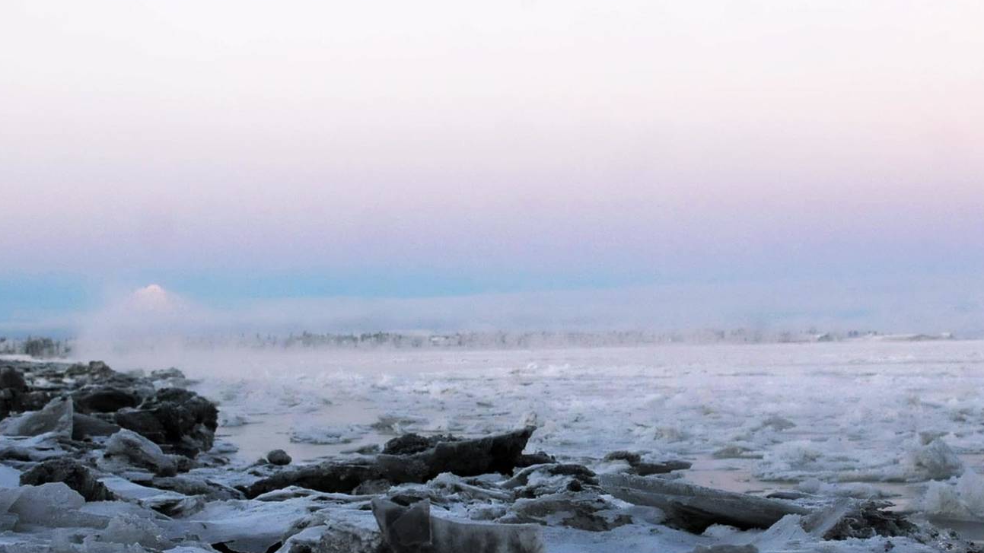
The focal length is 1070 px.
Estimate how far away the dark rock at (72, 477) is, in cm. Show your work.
Edge pixels: (21, 474), (114, 498)
Physical span ≈ 39.6 cm
Span in pixels = √((114 - 21)² + (498 - 474)²) = 96 px
Distance from the camera = focal length · physical span / span in pixels = 1070 · 39.6 / 96 = 441.4 cm
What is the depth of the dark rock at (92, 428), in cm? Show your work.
Edge pixels: (72, 428), (119, 428)
Physical span ≈ 35.0 cm
Span in pixels = 119 - 72 = 47 px
Distance from the camera = focal length · physical span / span in pixels = 1070 · 35.0 / 47 = 796.8 cm
